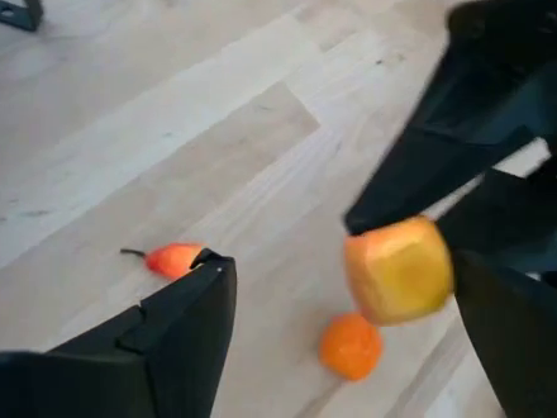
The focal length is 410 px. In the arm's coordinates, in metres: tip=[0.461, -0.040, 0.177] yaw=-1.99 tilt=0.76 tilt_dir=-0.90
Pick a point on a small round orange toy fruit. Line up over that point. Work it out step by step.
Small round orange toy fruit: pixel (351, 346)
Going straight down, the gripper lands at: (343, 265)
Error right in the picture ~ 0.085 m
Error up in the picture ~ -0.028 m
Picture right, in the arm's axes = (cos(yaw), sin(yaw)) = (cos(-1.99), sin(-1.99)) = (-0.407, -0.913)
Picture up, in the arm's axes = (-sin(yaw), cos(yaw)) = (0.913, -0.407)
Move = error right * picture right + error up * picture up = 0.085 * (-0.407, -0.913) + (-0.028) * (0.913, -0.407) = (-0.060, -0.066) m
Target = tip + move = (0.461, -0.040) + (-0.060, -0.066) = (0.401, -0.106) m
Distance to move = sqrt((-0.060)**2 + (-0.066)**2) = 0.089 m
Already lined up (within 0.02 m)? 0.089 >= 0.02, so no
